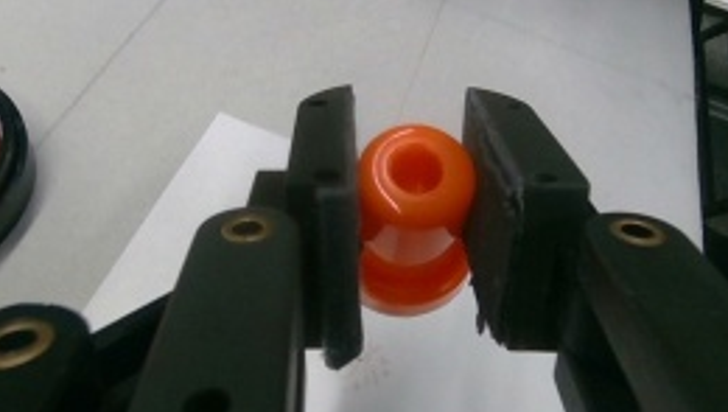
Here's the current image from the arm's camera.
Tell me the distance from the viewpoint to the spot at [449, 200].
3.6 in
Looking at this photo, is the spot at [687, 194] farther from the camera than the spot at [609, 399]? Yes or no?
Yes
I need to know which of the spot at [110, 175] and the spot at [505, 9] is farther from the camera.
The spot at [505, 9]
What's the camera's distance to the spot at [525, 180]?
3.0 in
Is the spot at [469, 332] in excess of 5 in from the lens? Yes or no?
Yes
